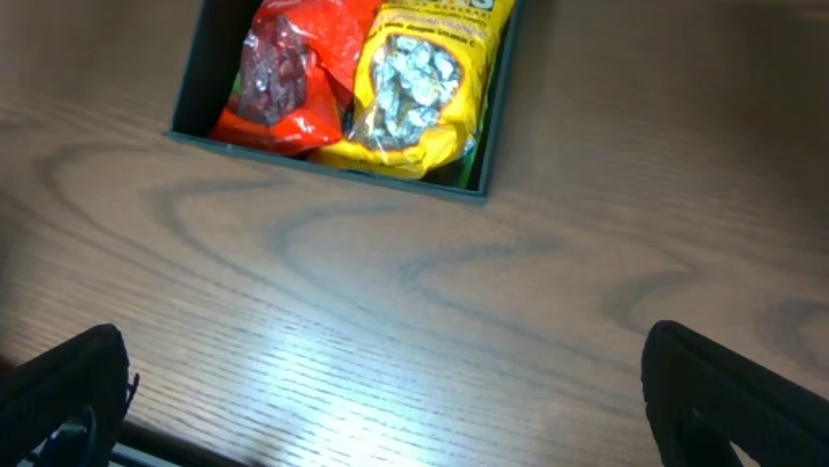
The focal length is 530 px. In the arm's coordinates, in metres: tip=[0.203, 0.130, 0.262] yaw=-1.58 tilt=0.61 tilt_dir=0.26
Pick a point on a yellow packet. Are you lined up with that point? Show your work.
Yellow packet: at (434, 36)
Going straight down, the gripper lands at: (451, 284)
Gap right in the picture ≈ -0.005 m
Gap up in the picture ≈ 0.150 m
Picture right, in the arm's axes = (cos(yaw), sin(yaw)) = (cos(-1.58), sin(-1.58)) = (-0.009, -1.000)
Picture up, in the arm's axes = (-sin(yaw), cos(yaw)) = (1.000, -0.009)
Move = gap right * picture right + gap up * picture up = -0.005 * (-0.009, -1.000) + 0.150 * (1.000, -0.009) = (0.150, 0.004) m
New position = tip + move = (0.203, 0.130) + (0.150, 0.004) = (0.353, 0.134) m
Distance to move = sqrt(0.150^2 + 0.004^2) = 0.150 m
Lined up (within 0.02 m)? 0.150 >= 0.02, so no
